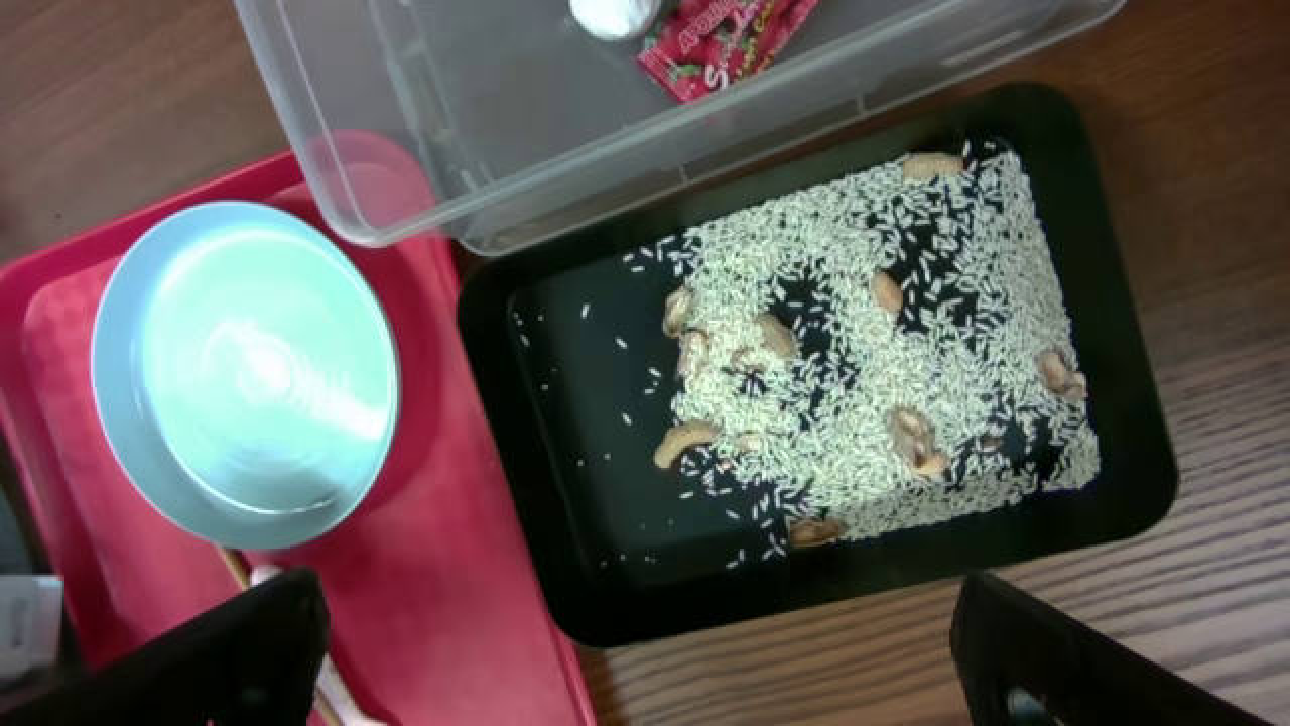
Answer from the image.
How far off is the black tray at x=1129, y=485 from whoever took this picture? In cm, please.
About 26.6 cm
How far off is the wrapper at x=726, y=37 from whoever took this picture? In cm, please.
About 28.9 cm
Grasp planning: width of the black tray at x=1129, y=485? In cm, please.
About 19.1 cm
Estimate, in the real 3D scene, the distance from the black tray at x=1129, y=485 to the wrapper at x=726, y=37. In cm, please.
About 25.4 cm
